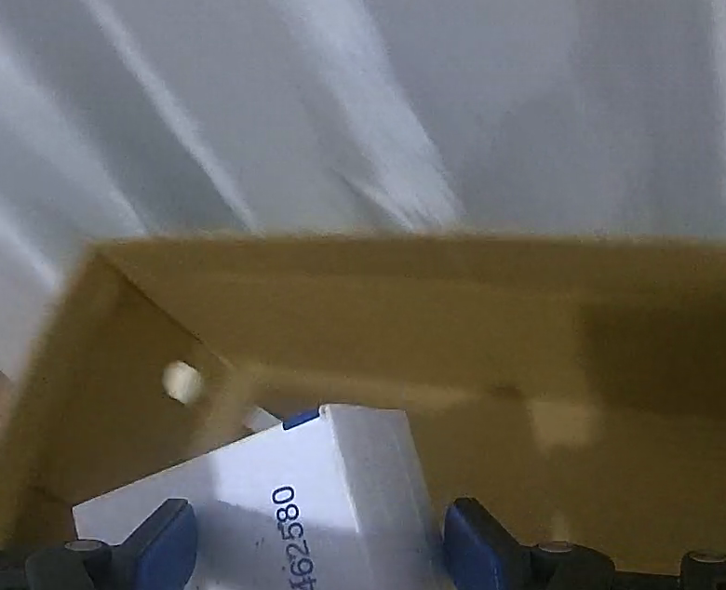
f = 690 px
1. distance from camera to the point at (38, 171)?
Around 47.4 cm
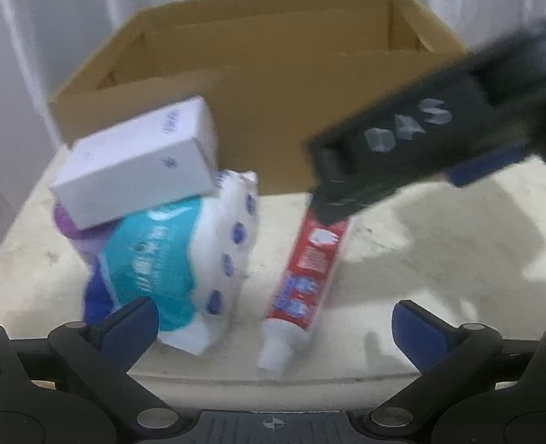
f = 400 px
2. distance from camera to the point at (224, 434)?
Around 5.8 cm
